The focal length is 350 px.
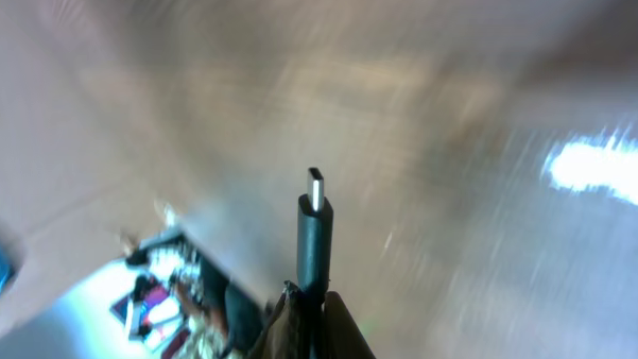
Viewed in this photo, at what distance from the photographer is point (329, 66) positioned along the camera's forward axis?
130mm

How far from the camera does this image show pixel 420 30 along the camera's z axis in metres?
0.095

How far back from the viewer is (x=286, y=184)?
226 mm

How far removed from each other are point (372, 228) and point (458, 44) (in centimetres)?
10.8

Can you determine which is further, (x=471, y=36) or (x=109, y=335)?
(x=109, y=335)

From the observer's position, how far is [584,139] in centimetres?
8.1

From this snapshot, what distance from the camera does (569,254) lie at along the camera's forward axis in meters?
0.102

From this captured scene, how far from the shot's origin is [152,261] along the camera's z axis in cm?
342.3

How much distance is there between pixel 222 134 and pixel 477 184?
0.635 ft

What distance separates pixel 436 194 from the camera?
12.9 centimetres

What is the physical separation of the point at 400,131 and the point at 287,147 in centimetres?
8.5

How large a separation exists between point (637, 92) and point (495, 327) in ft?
0.383

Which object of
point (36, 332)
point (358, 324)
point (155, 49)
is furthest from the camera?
point (36, 332)

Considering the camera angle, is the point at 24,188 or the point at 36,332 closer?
the point at 24,188

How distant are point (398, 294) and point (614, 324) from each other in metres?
0.108

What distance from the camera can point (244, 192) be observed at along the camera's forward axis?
303mm

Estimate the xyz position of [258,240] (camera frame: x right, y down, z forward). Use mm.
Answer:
(-64, 65, 368)

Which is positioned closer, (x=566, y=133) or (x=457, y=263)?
(x=566, y=133)

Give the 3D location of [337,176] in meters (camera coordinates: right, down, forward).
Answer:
(0.009, -0.001, 0.173)

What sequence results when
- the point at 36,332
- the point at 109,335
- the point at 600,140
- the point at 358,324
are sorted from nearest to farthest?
the point at 600,140 < the point at 358,324 < the point at 36,332 < the point at 109,335

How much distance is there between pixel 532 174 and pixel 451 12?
50mm

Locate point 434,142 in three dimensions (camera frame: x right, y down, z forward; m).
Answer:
(0.039, -0.012, 0.115)

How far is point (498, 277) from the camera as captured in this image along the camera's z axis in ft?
0.428
